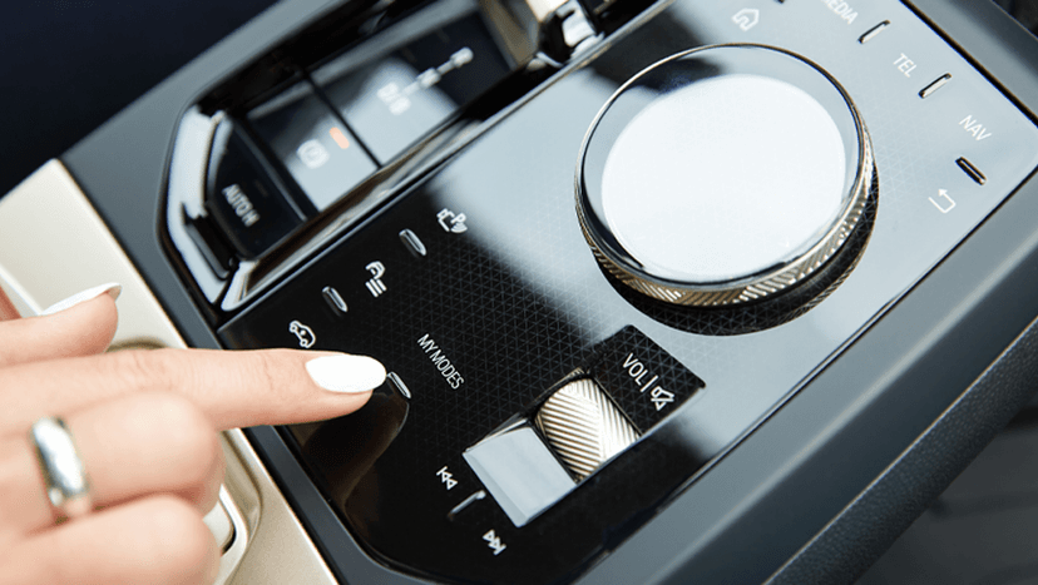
I'm about to grab the autoh button near (246, 196). How wide is it? Measure in millimeters. Tell me briefly. The autoh button near (246, 196): about 18 millimeters.
I need the width of the rotary control knob near (725, 176). Measure in millimeters. Tell me briefly. About 61 millimeters across.
distance camera the silver ring near (62, 469)
Measure in millimeters. Tell me briefly. About 191 millimeters.
